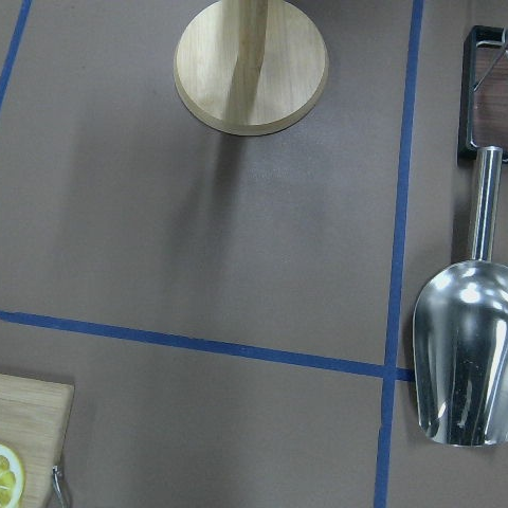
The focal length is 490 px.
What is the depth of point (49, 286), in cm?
44.0
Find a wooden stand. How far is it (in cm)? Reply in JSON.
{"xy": [251, 64], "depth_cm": 46.3}
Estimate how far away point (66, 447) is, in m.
0.41
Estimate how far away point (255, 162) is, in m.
0.46
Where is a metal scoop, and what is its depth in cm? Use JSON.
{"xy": [471, 355], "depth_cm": 38.2}
